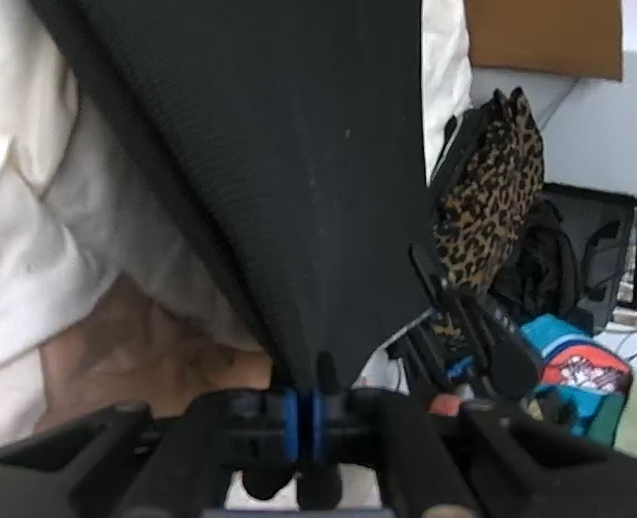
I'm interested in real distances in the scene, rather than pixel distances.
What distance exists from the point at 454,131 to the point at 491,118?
7.7 cm

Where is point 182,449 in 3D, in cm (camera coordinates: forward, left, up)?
(7.7, 2.1, -3.1)

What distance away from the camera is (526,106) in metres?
0.605

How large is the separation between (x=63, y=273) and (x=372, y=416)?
0.141 metres

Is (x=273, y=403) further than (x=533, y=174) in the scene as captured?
No

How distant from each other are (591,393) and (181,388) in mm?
561

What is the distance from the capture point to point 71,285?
19.1 centimetres

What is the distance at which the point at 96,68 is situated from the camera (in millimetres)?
137

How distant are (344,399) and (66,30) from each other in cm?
13.3

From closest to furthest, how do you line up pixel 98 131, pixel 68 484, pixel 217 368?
1. pixel 68 484
2. pixel 98 131
3. pixel 217 368

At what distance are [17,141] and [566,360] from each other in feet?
2.257

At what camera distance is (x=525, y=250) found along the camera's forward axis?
74.5cm

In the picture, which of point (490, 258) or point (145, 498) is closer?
point (145, 498)

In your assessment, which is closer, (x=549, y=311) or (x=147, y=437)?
(x=147, y=437)

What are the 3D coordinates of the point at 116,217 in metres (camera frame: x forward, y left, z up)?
(0.203, 0.084, 0.017)

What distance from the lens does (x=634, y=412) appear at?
55.7cm

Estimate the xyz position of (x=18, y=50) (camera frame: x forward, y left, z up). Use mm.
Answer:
(144, 101, 70)

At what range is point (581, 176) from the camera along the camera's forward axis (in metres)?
0.682

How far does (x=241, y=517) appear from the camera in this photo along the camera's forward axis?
6.2 cm

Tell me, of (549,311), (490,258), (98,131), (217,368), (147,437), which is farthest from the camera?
(549,311)

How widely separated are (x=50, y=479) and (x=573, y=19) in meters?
0.649

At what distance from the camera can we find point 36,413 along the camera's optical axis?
18.5 centimetres

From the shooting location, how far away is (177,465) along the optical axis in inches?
2.86
